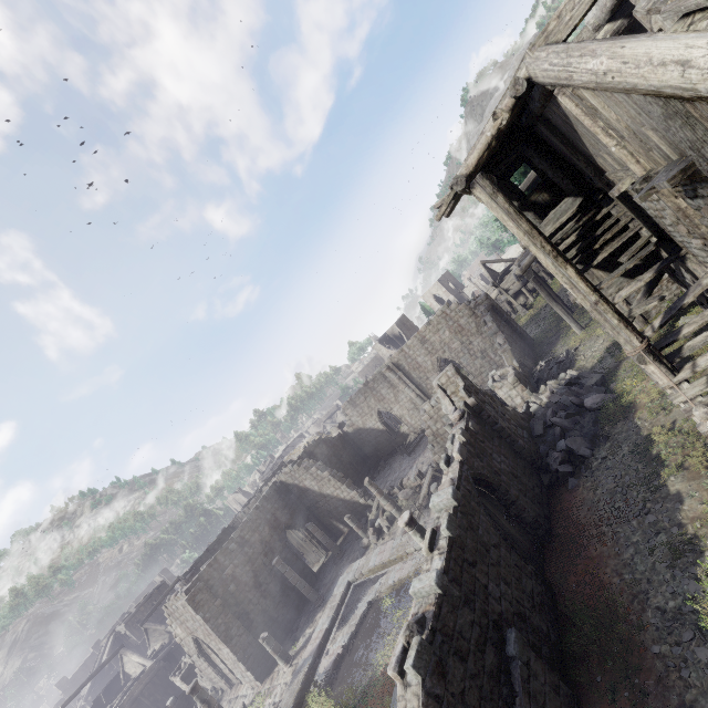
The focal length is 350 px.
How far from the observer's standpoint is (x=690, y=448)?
9633 millimetres

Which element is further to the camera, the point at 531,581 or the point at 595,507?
the point at 595,507

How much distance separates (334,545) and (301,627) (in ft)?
16.5

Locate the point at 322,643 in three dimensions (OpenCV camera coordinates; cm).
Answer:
(-162, 1484, 1816)

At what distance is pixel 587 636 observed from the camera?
8.30 m

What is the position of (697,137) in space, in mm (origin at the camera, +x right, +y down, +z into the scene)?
(4253, -2678, 4383)

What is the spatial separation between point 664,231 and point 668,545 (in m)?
7.39

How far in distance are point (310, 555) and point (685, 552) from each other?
85.0 ft

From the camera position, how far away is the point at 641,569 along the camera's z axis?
8430 mm

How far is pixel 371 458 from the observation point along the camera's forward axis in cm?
3712

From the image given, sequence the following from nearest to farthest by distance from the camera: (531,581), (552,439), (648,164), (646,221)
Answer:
1. (648,164)
2. (646,221)
3. (531,581)
4. (552,439)

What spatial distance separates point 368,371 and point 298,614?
5105cm

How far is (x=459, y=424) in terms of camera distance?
13.2 m

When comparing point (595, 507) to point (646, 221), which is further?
point (595, 507)

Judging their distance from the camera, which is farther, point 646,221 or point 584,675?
point 646,221

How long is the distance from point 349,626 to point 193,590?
9646 mm

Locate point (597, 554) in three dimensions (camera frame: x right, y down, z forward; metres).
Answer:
(6.66, 5.49, 9.67)

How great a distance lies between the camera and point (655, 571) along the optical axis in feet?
26.6

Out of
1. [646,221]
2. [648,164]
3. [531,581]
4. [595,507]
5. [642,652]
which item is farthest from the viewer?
[595,507]

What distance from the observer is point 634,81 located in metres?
4.35

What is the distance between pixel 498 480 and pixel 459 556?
13.6 feet

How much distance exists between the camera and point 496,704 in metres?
6.53

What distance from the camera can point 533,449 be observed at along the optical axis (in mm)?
14227
